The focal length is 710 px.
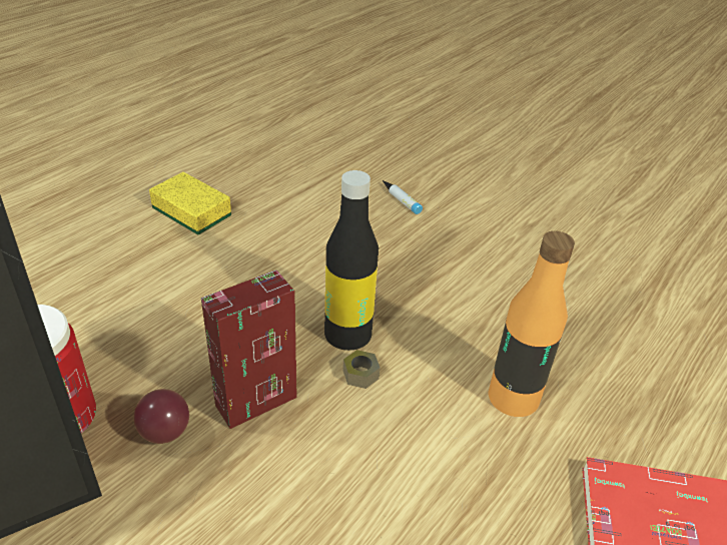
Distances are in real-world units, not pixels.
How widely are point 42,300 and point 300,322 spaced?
0.34 meters

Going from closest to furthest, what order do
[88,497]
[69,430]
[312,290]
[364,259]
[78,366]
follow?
[69,430]
[88,497]
[78,366]
[364,259]
[312,290]

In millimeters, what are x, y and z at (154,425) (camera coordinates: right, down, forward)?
(-212, 155, 718)

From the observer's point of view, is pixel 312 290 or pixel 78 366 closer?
pixel 78 366

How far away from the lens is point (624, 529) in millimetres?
682

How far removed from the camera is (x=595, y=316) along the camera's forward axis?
94.0cm

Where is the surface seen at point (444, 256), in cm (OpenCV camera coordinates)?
(11.6, -2.2, 102.0)

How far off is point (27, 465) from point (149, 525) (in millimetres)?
203

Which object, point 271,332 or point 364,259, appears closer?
point 271,332

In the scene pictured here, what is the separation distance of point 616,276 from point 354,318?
0.41 metres

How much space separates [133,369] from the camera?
2.723ft

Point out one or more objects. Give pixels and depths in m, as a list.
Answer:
- sponge [190,202]: 1.031 m
- bottle [533,332]: 0.718 m
- box [251,347]: 0.714 m
- marker [404,197]: 1.104 m

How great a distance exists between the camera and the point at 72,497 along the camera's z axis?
1.825 ft

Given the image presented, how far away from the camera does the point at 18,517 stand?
0.54 meters

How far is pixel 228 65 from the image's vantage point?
147.0 cm

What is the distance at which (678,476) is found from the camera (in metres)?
0.73

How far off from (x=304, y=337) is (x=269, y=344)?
0.16 metres

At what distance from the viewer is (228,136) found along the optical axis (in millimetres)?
1249
